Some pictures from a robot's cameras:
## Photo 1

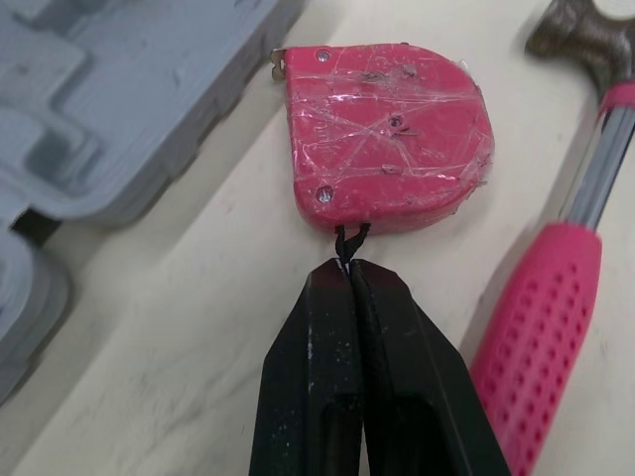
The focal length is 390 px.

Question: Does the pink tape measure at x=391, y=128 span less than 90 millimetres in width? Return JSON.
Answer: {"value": true}

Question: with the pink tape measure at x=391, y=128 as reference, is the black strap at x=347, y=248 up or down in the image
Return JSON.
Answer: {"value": "down"}

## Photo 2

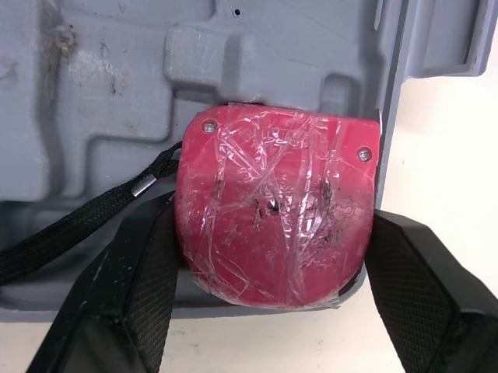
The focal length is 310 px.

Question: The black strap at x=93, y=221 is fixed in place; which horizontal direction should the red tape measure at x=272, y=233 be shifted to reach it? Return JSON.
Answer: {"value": "left"}

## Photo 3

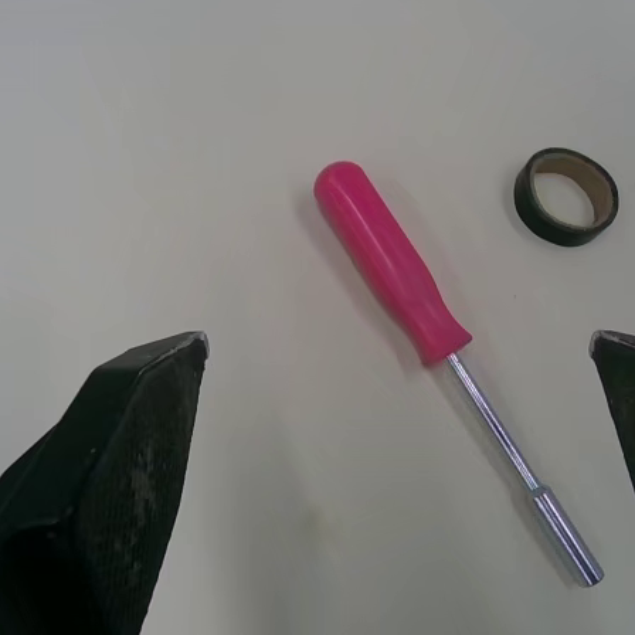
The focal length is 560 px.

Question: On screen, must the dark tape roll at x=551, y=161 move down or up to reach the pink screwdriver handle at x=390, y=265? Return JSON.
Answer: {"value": "down"}

